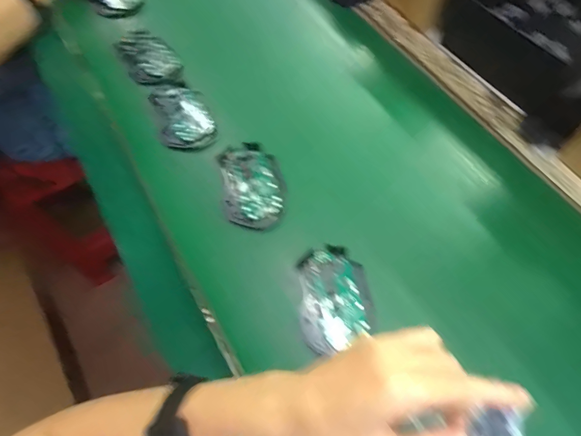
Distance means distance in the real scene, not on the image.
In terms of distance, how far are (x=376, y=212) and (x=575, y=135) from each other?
2.211ft

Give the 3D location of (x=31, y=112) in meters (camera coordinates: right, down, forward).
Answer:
(-0.507, -0.208, 0.798)

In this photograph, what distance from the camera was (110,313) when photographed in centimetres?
142.3

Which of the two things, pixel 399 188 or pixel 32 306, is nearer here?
pixel 399 188

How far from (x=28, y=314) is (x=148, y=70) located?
1.208m

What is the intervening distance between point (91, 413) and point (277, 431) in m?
0.172

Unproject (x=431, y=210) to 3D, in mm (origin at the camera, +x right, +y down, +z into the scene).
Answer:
(394, -21, 1005)

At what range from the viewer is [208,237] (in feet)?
3.429

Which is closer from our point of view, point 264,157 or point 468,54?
point 264,157

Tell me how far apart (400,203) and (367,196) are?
0.097m

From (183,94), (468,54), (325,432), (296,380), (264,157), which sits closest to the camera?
(325,432)

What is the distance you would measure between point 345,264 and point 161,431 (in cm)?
21.9

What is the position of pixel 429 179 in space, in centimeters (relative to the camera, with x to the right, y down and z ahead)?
(38.1, -10.7, 99.0)

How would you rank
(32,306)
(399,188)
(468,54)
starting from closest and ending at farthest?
1. (468,54)
2. (399,188)
3. (32,306)

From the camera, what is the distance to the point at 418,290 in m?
1.043

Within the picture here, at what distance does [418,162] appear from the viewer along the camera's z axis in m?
0.980

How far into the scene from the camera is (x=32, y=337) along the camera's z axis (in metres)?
1.410

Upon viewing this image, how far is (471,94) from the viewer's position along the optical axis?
49.5cm

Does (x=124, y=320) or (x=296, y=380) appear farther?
(x=124, y=320)

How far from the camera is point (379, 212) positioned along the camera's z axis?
1055 mm

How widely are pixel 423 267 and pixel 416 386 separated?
883 millimetres

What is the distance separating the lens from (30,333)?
1.408m

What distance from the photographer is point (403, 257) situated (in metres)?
1.050
